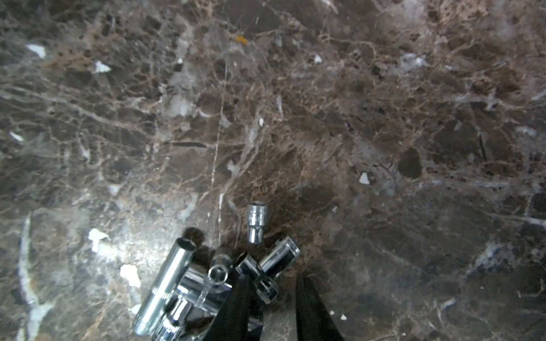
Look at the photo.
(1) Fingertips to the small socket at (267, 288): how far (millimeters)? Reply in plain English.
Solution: The gap from the gripper tips to the small socket at (267, 288) is around 9 mm.
